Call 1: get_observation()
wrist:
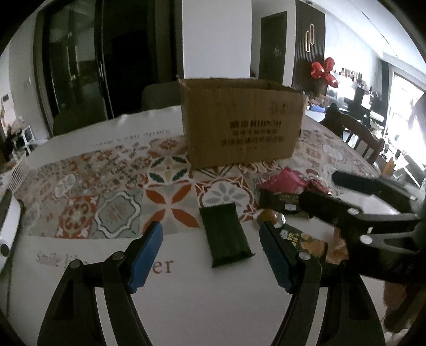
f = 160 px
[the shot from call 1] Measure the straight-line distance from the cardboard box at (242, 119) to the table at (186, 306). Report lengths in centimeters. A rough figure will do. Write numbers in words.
Twenty-eight centimetres.
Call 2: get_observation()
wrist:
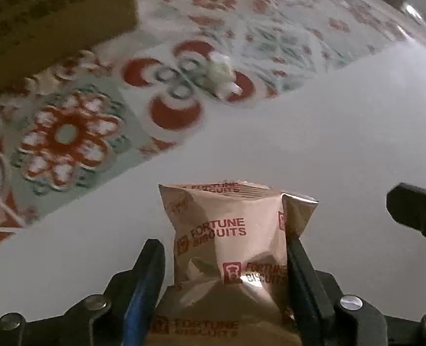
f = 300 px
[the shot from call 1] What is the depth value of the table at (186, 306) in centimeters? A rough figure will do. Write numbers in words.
Fourteen centimetres.
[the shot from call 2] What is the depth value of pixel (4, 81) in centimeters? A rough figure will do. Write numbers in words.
Nineteen centimetres.
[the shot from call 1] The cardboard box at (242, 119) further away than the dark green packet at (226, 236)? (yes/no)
Yes.
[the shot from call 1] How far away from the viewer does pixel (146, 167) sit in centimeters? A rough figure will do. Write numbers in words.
Thirty-two centimetres.
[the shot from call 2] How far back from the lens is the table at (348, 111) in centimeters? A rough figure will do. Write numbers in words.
Twenty centimetres.
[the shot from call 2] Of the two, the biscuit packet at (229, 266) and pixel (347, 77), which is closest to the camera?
The biscuit packet at (229, 266).
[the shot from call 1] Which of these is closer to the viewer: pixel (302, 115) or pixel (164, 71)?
Pixel (302, 115).
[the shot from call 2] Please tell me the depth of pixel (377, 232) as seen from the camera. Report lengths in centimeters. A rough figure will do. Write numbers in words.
Fifteen centimetres.
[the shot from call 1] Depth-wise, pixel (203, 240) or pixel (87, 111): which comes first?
Pixel (203, 240).
